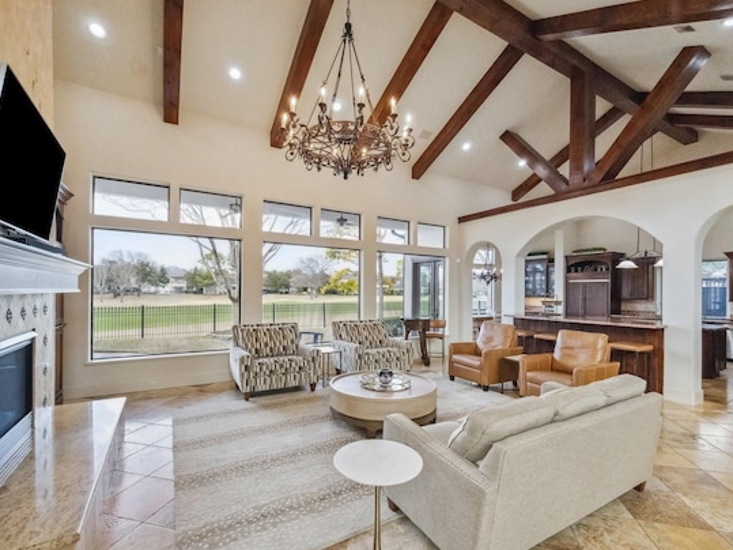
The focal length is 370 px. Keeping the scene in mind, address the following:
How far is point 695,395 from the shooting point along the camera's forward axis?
15.1 ft

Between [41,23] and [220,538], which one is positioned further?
[41,23]

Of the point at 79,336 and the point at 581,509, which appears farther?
the point at 79,336

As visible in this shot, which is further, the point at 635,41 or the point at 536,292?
the point at 536,292

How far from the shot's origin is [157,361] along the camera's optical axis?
505cm

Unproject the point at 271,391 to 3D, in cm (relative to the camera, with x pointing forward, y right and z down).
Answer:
(492, -129, 157)

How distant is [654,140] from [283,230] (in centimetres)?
779

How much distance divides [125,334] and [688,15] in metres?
7.35

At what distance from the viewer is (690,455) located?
10.4 ft

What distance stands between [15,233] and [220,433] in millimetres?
2311

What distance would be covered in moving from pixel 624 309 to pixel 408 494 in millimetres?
9672

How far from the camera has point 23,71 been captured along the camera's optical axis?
2.63 m

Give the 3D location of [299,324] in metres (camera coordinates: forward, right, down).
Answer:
(6.32, -1.16, 0.86)

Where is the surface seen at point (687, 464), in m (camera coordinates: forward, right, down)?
(3.00, 2.59, 1.54)

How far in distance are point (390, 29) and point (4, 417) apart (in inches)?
220

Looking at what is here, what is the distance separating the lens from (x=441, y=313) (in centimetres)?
798

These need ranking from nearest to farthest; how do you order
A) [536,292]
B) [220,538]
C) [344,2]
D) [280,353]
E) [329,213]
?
[220,538], [344,2], [280,353], [329,213], [536,292]

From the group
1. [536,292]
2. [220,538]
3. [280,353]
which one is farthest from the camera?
[536,292]

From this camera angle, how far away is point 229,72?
494cm

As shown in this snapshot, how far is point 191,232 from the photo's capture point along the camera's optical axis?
17.5 ft

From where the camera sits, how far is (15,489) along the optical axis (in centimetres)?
189

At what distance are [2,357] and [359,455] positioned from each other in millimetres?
2433

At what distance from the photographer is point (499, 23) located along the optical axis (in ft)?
14.6
